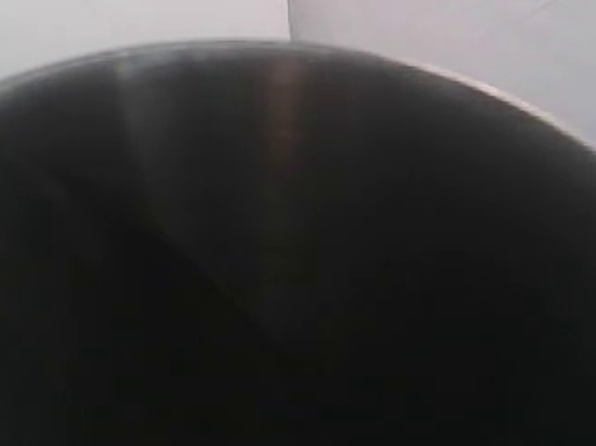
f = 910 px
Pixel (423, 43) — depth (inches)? ~39.6 in
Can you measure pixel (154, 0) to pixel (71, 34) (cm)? ~17.8 cm
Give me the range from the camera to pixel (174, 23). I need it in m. ~0.766 m
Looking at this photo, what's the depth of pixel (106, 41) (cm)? ~62.8 cm
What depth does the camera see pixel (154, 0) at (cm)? ~74.6 cm
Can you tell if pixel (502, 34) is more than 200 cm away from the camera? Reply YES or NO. NO
